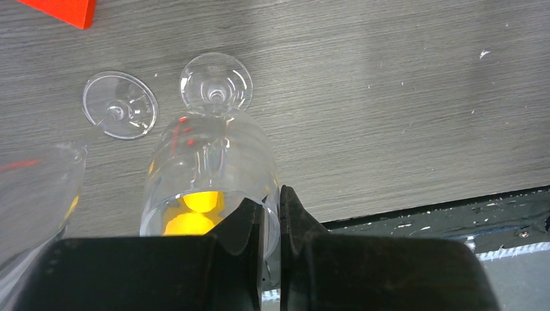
Which is farther out, the spot at pixel [353, 190] or the spot at pixel [396, 37]?
the spot at pixel [353, 190]

Which is farther out, the spot at pixel [39, 67] or the spot at pixel [364, 196]?
the spot at pixel [364, 196]

Which is farther out, the spot at pixel [81, 155] or the spot at pixel [183, 276]?
the spot at pixel [81, 155]

If you measured straight from the spot at pixel [183, 276] to the spot at pixel [364, 196] with a ruler, what would you get? In cm, please.
~34.4 centimeters

Let me check the distance from the spot at pixel [396, 37] to the spot at pixel [39, 67]. In cm, please.
~32.1 centimeters

